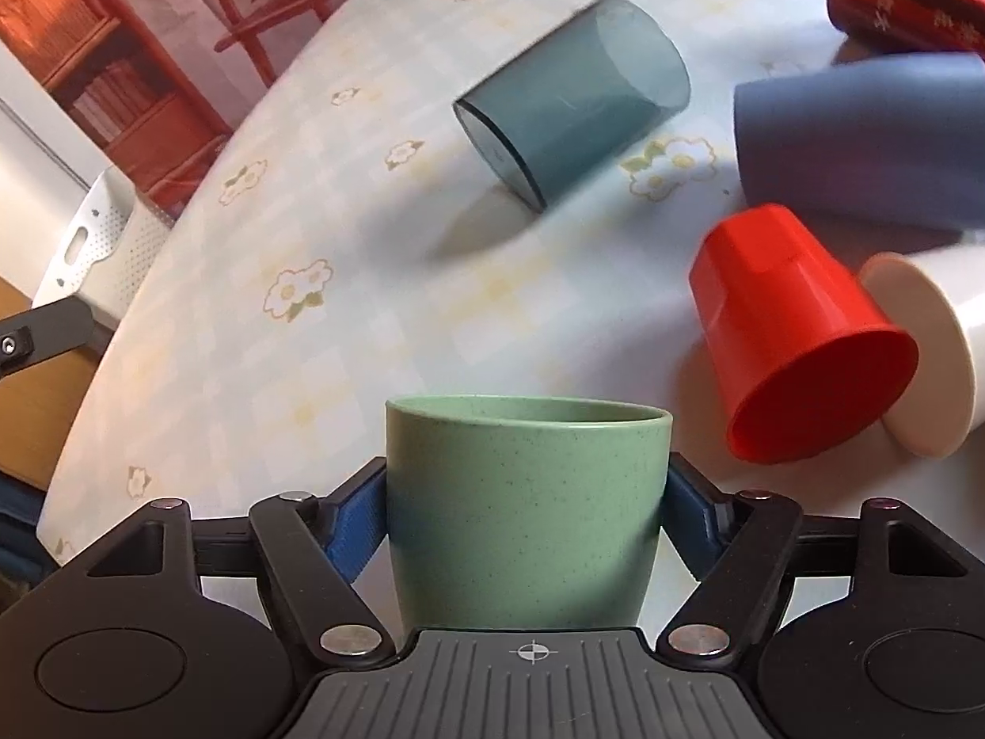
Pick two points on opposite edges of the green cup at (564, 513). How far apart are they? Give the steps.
True span ≈ 5.4 cm
Edges: (386, 513), (662, 513)
Span in pixels = 662 - 386 = 276 px
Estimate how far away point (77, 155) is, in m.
0.987
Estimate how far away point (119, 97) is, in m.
0.717
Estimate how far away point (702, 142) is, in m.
0.285
